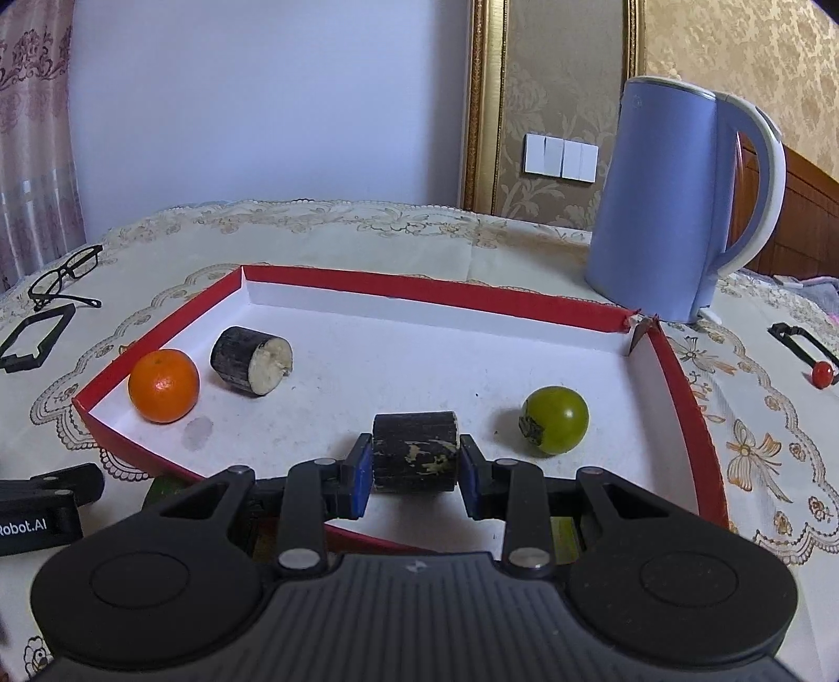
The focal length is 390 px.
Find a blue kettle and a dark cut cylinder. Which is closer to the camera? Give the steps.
Blue kettle: pixel (659, 254), depth ≈ 29.8 cm
Dark cut cylinder: pixel (415, 448), depth ≈ 13.1 cm
Depths: 13.1 < 29.8
Closer to the camera: dark cut cylinder
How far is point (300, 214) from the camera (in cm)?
56.1
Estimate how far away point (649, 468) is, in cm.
17.4
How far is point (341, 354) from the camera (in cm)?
24.9
